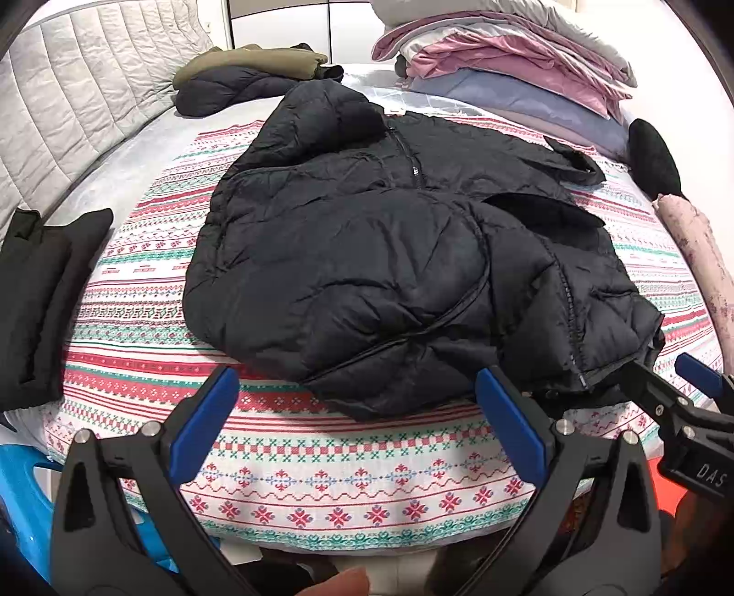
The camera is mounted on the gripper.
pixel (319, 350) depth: 6.2 in
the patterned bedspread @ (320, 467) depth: 7.1 in
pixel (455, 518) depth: 6.0 in
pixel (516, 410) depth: 3.1 in
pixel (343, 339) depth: 6.1 in
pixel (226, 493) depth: 6.3 in
